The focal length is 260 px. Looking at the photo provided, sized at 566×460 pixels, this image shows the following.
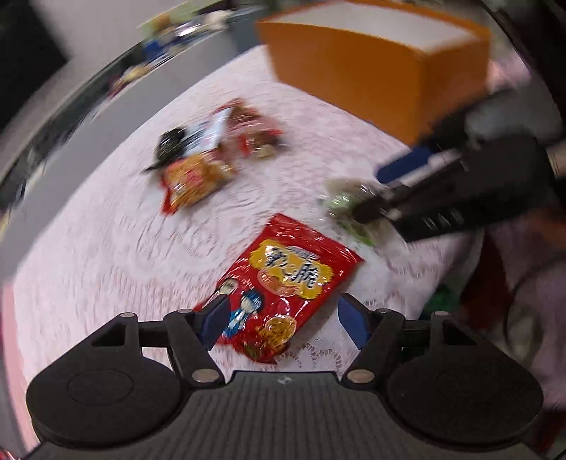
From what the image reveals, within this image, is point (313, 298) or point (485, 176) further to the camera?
point (313, 298)

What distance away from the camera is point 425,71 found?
6.63 inches

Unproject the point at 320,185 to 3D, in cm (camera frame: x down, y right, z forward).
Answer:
(-5.2, 3.7, 25.9)

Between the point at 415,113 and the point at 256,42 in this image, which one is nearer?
the point at 415,113

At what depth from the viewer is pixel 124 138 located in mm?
1222

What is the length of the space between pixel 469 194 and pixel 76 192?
0.621 metres

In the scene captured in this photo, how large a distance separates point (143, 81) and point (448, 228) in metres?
1.544

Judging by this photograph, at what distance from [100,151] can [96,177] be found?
3.370 ft

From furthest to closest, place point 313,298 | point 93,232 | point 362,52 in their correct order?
point 93,232
point 362,52
point 313,298

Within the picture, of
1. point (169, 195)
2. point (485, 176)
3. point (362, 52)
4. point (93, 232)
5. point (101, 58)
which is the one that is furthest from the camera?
point (101, 58)

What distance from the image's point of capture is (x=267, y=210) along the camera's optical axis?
260 mm

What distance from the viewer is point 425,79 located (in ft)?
0.576

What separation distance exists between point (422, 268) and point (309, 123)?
8.79 inches

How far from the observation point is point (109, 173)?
41.1cm

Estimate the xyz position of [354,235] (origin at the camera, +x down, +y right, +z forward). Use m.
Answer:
(-0.001, 0.061, 0.221)

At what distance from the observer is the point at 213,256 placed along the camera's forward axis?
250 mm

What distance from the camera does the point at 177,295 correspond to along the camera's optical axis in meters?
0.237

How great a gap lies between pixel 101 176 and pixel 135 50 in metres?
1.390

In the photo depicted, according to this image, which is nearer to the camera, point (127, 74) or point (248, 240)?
point (248, 240)

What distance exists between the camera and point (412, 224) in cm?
11.7

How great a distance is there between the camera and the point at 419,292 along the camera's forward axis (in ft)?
0.602

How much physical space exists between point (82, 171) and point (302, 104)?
139.6 centimetres

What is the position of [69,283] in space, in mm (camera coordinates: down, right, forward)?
(70, -320, 295)
